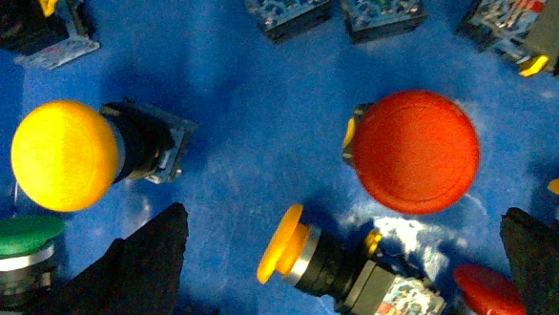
[INFO] horizontal and vertical fingertip correction for the green button at column 23, row 233: 141 mm to the left, 60 mm down.
[INFO] sideways and up-down end effector shift to the small red button at column 489, row 294: 67 mm to the right, 66 mm down.
[INFO] closest to end effector among the big red mushroom button at column 414, row 152 and the small yellow button at column 284, row 245: The big red mushroom button.
[INFO] the green button at column 23, row 233 distance along gripper axis: 53 mm.
